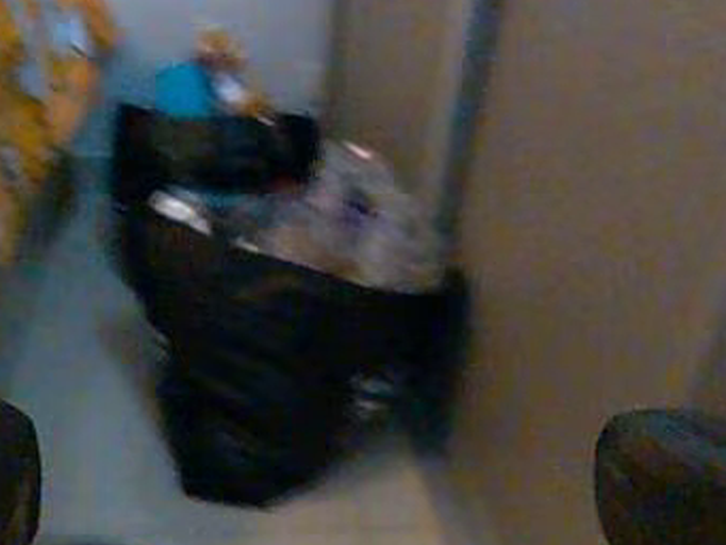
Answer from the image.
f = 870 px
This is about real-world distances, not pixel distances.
> Can you measure the point at [348, 226] to the point at [665, 541]?
roughly 1086 mm
> Check whether the distance from the camera to the point at [348, 230] exceeds 2000 mm. Return a boolean.
false
> What's the range from the camera to the point at [267, 273]?
It's about 1101 mm away.
> what is distance between the point at [484, 109] and the point at [267, 273]
Around 351 mm.
> depth of the point at [348, 226]
It's roughly 1172 mm from the lens.
> Any idea how far the point at [348, 230] is from the point at [322, 209]?
~76 mm
